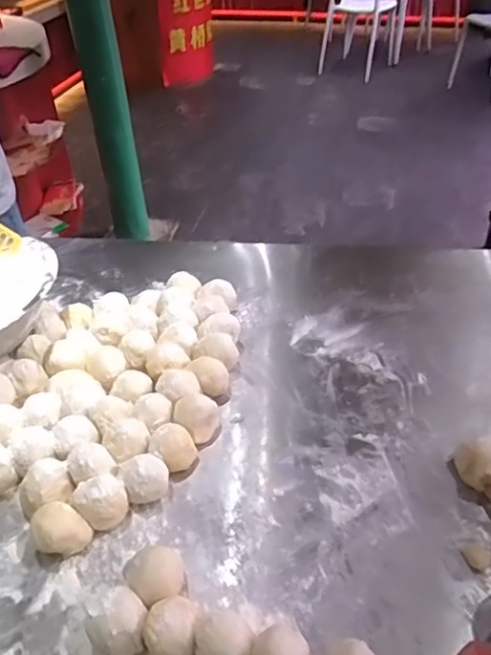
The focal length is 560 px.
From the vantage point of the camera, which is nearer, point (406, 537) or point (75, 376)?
point (406, 537)

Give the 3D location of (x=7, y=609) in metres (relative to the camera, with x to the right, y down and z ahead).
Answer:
(-0.229, 0.271, 0.537)

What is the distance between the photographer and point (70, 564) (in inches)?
22.36

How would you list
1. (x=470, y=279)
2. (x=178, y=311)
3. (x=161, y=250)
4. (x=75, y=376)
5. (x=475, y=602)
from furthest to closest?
(x=161, y=250) → (x=470, y=279) → (x=178, y=311) → (x=75, y=376) → (x=475, y=602)

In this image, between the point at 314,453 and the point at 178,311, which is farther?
the point at 178,311

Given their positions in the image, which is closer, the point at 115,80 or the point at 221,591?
the point at 221,591

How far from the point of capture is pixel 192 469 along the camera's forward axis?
2.136 feet

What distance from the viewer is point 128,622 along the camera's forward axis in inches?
18.98

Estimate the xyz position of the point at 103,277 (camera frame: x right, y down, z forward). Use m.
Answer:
(-0.241, -0.085, 0.949)

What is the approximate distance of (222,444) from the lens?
2.234 feet

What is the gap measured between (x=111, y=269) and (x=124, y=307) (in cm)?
17.0

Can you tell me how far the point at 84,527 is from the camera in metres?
0.572

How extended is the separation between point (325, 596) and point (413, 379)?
325mm

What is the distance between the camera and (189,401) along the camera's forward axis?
664 mm

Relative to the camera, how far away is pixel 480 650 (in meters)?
0.438

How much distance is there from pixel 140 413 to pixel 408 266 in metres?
0.502

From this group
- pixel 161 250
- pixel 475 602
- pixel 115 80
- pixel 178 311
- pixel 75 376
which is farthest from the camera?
pixel 115 80

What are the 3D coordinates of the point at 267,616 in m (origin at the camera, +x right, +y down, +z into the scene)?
(0.021, 0.272, 0.523)

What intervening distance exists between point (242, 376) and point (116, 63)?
5.756ft

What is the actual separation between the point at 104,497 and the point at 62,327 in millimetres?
293

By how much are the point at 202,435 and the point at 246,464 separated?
0.062 metres

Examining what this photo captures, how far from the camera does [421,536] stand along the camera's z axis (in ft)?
1.910

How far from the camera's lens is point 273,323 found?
0.841m
